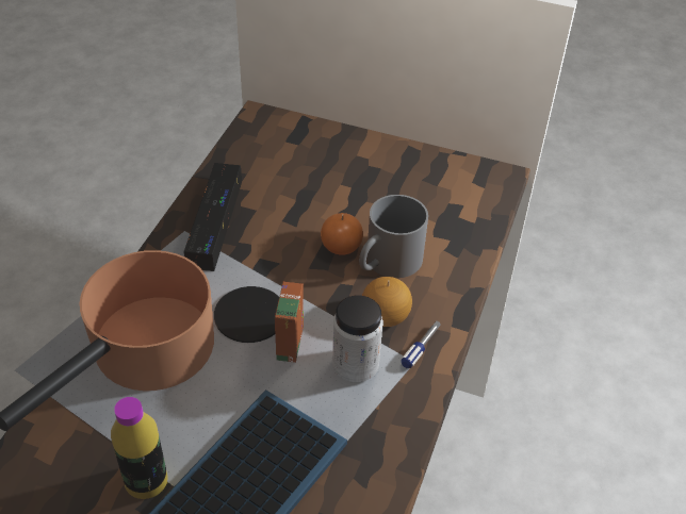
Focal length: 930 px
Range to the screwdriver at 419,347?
About 1.253 m.

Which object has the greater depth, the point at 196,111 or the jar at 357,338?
The point at 196,111.

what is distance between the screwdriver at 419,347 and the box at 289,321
About 0.187 m.

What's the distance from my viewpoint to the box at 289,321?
About 1.191 m.

